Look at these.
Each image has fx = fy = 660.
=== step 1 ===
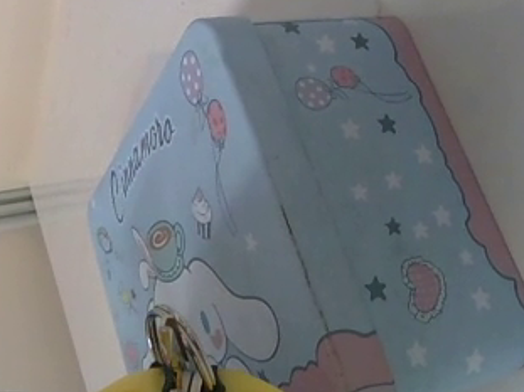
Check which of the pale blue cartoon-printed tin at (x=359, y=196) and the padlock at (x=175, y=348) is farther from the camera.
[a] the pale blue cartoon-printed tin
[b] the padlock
a
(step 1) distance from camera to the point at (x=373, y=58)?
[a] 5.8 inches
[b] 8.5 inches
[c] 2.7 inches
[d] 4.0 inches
b
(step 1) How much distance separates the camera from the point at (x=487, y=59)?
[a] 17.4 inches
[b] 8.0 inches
b
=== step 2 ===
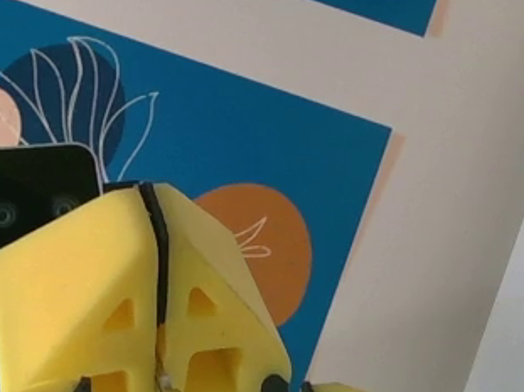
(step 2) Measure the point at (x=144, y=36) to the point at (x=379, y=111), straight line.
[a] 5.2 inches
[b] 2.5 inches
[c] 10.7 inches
c
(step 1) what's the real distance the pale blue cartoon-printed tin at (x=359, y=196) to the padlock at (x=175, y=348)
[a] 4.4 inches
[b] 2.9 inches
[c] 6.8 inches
a
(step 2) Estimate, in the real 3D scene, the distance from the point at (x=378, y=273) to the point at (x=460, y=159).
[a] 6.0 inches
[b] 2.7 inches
a
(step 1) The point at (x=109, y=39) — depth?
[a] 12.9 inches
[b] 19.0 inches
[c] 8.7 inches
b
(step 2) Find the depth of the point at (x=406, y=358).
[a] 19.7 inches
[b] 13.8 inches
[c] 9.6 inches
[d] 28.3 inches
d
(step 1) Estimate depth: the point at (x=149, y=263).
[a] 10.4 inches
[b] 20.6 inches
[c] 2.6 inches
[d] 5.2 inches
a
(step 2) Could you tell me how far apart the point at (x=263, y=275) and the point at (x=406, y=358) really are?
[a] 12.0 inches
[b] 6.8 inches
b
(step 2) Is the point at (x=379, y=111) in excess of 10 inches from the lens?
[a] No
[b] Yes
b
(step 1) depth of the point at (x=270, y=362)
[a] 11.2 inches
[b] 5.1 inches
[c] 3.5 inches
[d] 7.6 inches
d
